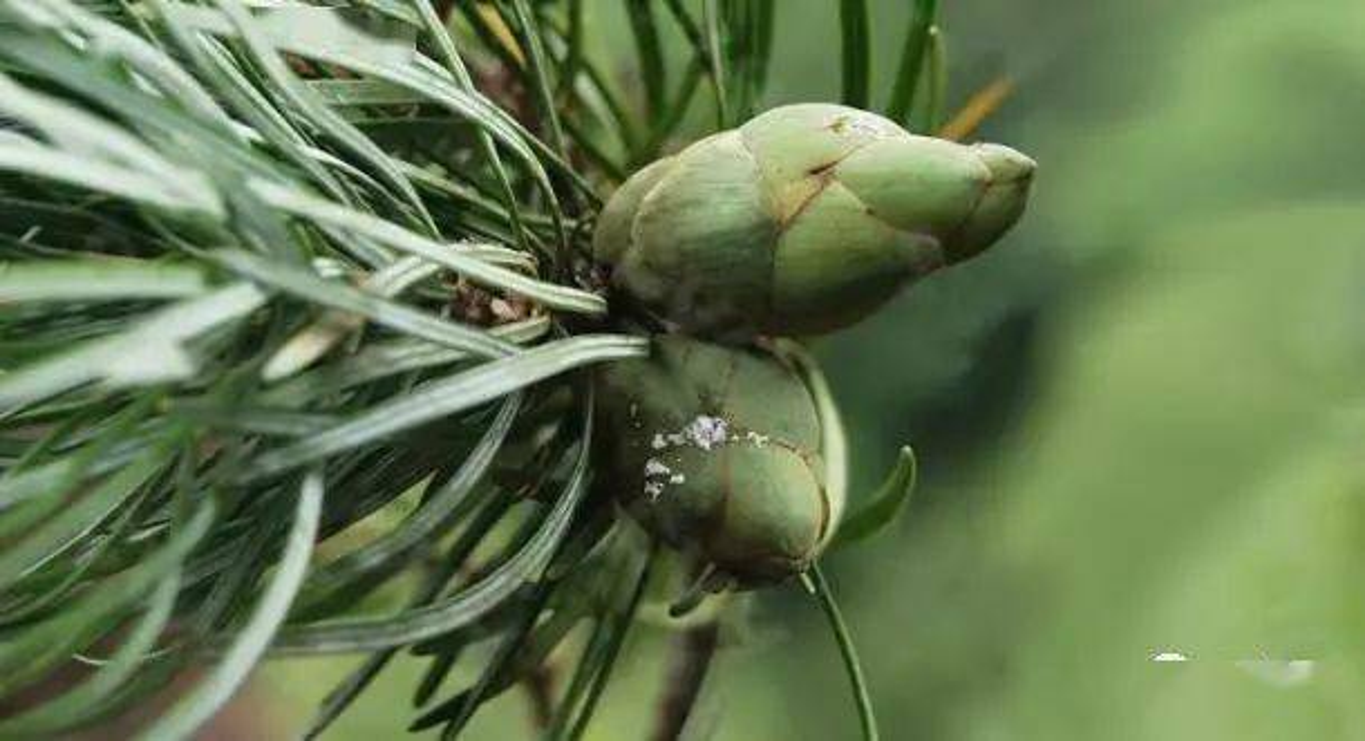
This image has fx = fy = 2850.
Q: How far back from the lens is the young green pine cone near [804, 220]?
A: 25.9 cm
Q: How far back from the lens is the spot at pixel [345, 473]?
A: 27.2 cm
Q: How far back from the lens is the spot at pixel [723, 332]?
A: 27.2 cm
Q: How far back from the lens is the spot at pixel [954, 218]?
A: 25.8 cm
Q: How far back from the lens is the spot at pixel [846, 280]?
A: 26.1 cm
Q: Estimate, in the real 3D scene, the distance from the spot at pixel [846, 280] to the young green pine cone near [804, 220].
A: 0.7 cm
